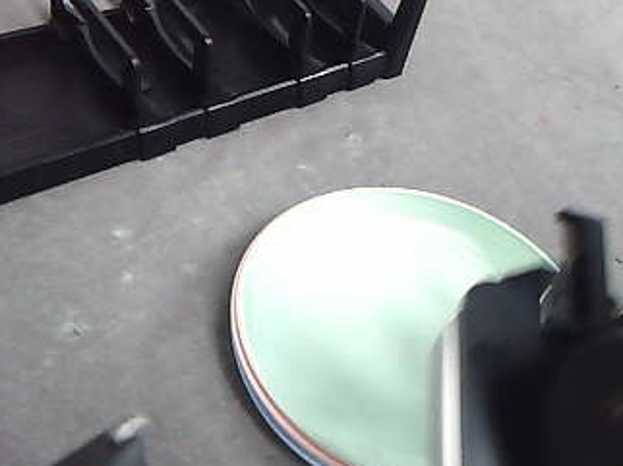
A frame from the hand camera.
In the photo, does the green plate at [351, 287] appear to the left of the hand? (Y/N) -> Y
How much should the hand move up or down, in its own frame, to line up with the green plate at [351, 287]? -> down by 14.3 cm
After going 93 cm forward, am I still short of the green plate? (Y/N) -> N
